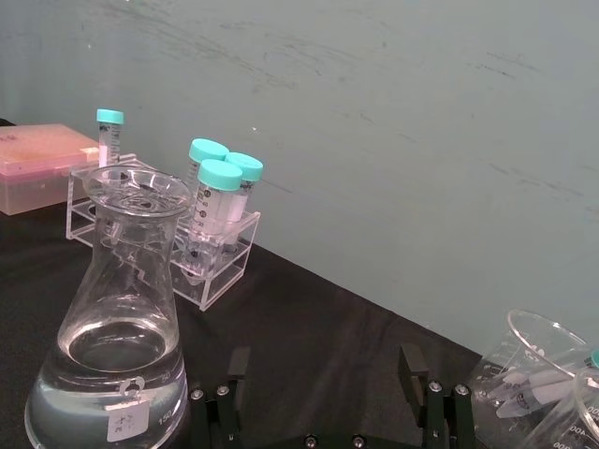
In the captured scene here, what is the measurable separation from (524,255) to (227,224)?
1.731 ft

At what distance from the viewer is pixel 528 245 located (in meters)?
0.601

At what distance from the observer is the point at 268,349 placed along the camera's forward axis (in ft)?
1.037

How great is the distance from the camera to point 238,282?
374mm

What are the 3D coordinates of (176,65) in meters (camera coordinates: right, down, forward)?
(-0.235, -0.307, 0.704)

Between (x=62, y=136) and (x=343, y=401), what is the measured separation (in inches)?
15.93

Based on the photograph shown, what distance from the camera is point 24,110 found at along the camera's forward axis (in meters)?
0.880

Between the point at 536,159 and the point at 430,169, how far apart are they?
0.509ft

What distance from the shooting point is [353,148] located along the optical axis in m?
0.643

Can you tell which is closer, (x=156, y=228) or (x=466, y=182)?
(x=156, y=228)

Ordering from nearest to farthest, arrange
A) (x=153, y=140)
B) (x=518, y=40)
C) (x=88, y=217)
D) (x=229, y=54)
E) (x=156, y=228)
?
(x=156, y=228) → (x=88, y=217) → (x=518, y=40) → (x=229, y=54) → (x=153, y=140)

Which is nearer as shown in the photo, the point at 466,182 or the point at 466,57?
the point at 466,57

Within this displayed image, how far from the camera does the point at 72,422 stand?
6.10 inches

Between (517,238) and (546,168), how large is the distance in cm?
11.8

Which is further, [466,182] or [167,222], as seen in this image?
[466,182]

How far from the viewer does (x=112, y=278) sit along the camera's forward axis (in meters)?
0.159

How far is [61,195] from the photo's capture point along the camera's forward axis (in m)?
0.382

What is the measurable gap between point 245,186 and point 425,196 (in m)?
0.408

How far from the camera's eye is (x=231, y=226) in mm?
321

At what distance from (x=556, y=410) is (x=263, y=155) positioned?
57.6cm

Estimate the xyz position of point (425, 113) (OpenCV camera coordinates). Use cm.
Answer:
(20.3, -17.9, 58.8)

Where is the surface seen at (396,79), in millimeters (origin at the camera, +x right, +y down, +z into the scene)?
(156, -232, 586)

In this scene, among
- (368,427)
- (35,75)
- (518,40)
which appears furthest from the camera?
(35,75)
